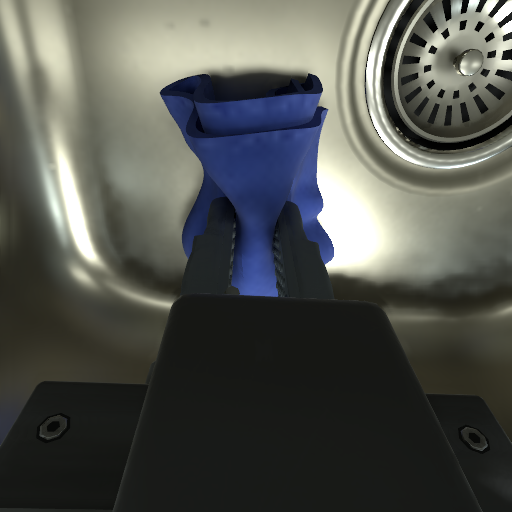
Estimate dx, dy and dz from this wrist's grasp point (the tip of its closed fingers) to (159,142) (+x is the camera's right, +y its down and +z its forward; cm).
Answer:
(-4.9, -4.0, 1.6)

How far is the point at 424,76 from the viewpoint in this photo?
0.609 ft

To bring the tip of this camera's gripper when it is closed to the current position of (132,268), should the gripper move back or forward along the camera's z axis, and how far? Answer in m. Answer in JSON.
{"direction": "forward", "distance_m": 0.058}

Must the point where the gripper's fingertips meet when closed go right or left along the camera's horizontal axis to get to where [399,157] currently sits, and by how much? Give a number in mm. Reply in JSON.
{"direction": "right", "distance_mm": 80}

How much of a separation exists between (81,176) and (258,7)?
0.122m

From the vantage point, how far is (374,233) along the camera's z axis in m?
0.216

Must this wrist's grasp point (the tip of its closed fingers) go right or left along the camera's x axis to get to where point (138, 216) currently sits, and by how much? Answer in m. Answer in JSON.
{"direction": "left", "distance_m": 0.068}

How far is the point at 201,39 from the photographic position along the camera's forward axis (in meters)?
0.160

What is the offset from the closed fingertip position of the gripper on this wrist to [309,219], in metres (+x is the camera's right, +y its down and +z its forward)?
(0.030, -0.001, 0.025)

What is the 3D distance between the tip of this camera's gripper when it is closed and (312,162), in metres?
0.042

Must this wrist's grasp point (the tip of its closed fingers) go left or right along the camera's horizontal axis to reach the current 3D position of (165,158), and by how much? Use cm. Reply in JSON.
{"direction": "left", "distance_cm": 4.7}

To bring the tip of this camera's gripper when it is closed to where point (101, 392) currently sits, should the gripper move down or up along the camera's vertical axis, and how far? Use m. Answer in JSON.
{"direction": "down", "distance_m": 0.043}

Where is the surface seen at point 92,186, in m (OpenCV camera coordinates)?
(-0.091, -0.038, 0.196)

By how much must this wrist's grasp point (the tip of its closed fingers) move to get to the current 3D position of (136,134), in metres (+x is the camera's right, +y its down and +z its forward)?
(-0.061, -0.043, 0.014)

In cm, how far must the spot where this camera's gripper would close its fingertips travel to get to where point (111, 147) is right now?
8.5

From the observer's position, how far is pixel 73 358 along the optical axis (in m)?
0.200

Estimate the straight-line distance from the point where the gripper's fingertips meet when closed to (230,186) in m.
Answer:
0.041

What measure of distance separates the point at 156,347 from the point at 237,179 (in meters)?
0.150

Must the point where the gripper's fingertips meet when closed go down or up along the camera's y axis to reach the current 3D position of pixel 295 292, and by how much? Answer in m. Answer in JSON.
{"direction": "down", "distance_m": 0.030}

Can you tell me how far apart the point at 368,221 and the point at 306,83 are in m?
0.088
